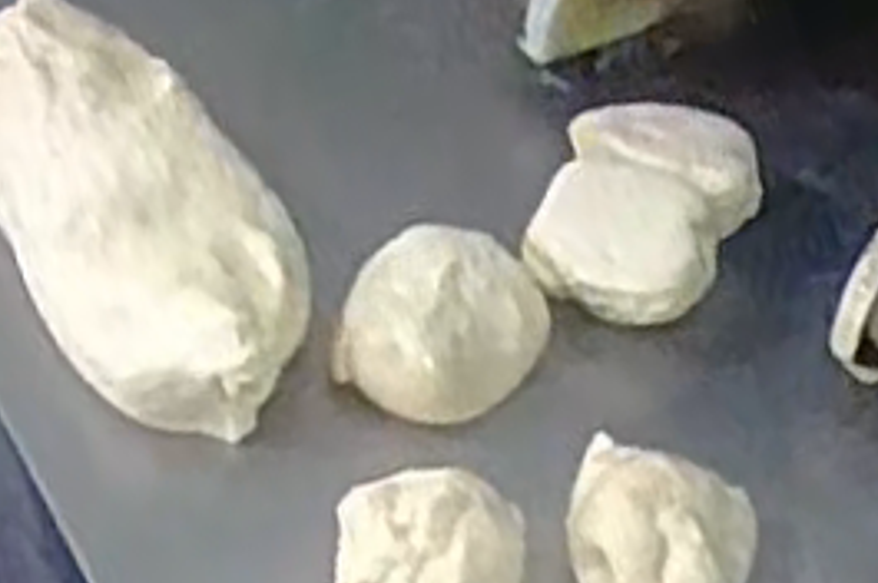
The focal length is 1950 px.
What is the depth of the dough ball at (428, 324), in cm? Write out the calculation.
Edge pixels: (336, 326), (550, 324)
Real span ~ 8.2 cm
Span in pixels = sqrt((550 - 336)**2 + (326 - 324)**2) = 214 px
Depth = focal length * real span / span in pixels = 1950 * 8.2 / 214 = 74.7 cm
